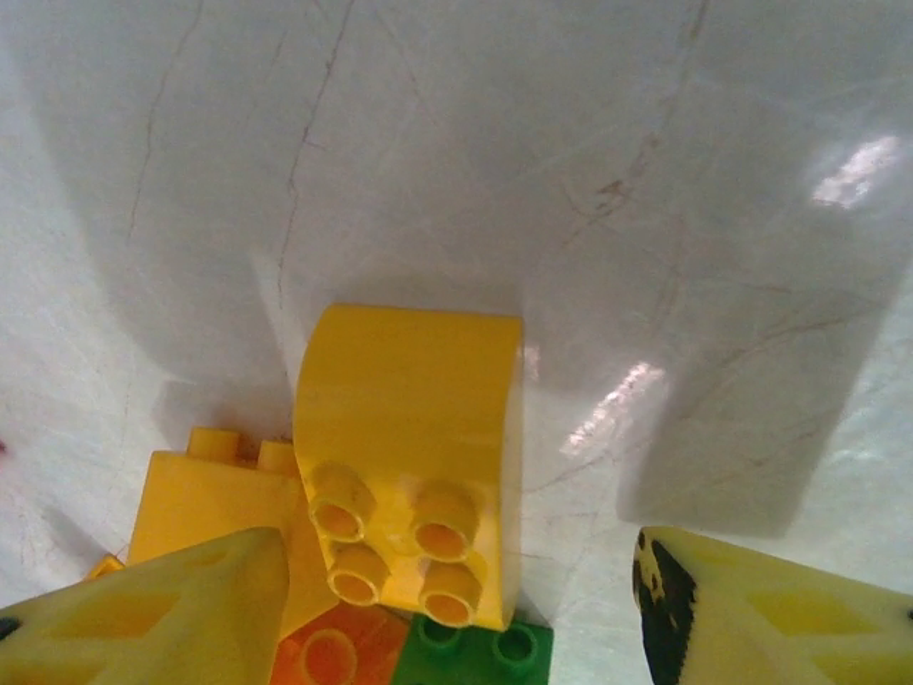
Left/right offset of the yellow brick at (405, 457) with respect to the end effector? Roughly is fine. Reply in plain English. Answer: 8 millimeters left.
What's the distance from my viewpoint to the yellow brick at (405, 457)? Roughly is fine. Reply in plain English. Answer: Close to 80 millimeters.
